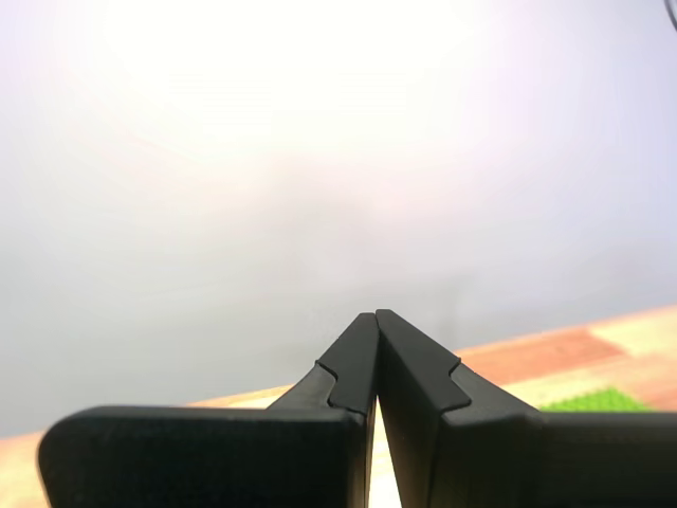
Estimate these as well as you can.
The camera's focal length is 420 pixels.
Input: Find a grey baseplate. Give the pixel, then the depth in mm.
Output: I can't tell, because I don't see any grey baseplate.
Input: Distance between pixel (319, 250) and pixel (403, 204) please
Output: 249 millimetres.
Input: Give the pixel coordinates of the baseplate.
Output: (605, 400)
